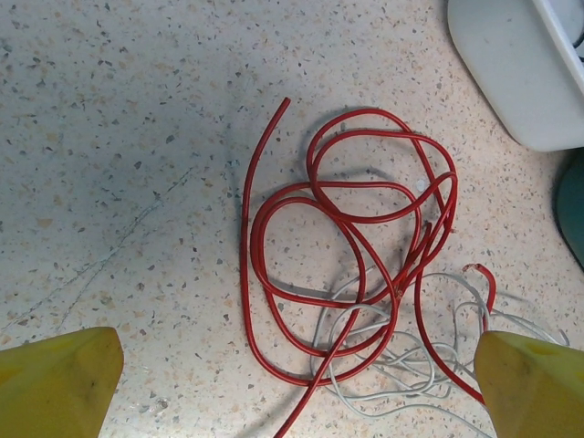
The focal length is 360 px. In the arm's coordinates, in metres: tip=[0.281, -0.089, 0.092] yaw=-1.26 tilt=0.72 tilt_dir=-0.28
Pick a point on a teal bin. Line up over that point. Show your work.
Teal bin: pixel (570, 187)
Spot straight below the gripper: (222, 308)
Gap right in the picture ≈ 0.253 m
Gap up in the picture ≈ 0.076 m
Picture right, in the arm's axes = (cos(yaw), sin(yaw)) = (cos(-1.26), sin(-1.26)) = (0.306, -0.952)
Picture up, in the arm's axes = (-sin(yaw), cos(yaw)) = (0.952, 0.306)
Move = gap right * picture right + gap up * picture up = 0.253 * (0.306, -0.952) + 0.076 * (0.952, 0.306) = (0.150, -0.218) m
Target = tip + move = (0.281, -0.089) + (0.150, -0.218) = (0.431, -0.307) m
Length of the move = sqrt(0.150^2 + (-0.218)^2) = 0.265 m
Lined up to begin with (within 0.02 m)? 0.265 >= 0.02, so no
